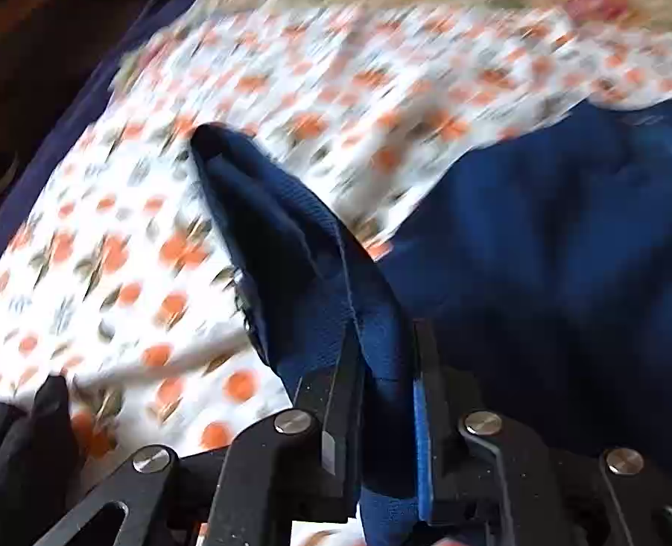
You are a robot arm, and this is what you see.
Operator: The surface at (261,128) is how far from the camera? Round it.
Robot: 16in
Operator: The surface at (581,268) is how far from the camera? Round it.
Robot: 10in
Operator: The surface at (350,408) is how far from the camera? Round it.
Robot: 3in
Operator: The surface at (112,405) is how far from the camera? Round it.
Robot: 10in
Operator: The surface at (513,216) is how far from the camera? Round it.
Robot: 11in
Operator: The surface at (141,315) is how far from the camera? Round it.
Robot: 11in
